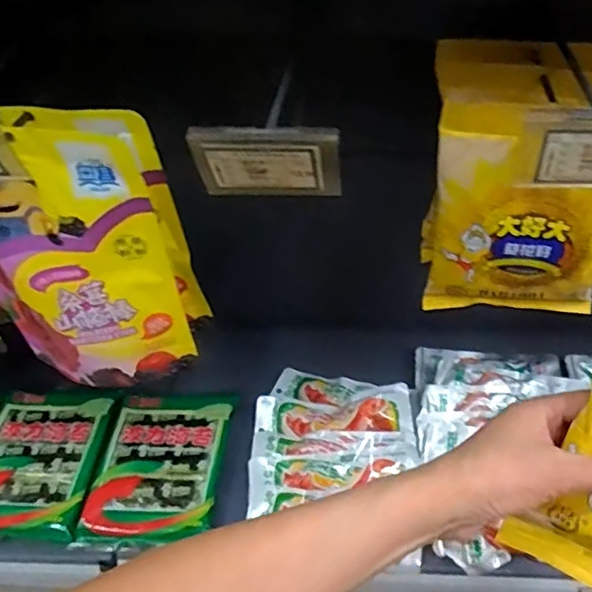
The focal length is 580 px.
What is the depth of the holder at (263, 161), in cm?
33.5
